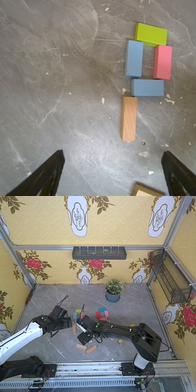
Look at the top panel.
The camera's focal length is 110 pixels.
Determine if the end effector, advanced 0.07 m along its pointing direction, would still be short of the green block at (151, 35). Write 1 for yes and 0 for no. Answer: 1
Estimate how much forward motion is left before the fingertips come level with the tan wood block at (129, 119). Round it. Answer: About 0.10 m
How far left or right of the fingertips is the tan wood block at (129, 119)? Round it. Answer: Right 0.03 m
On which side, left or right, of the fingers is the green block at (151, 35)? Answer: Right
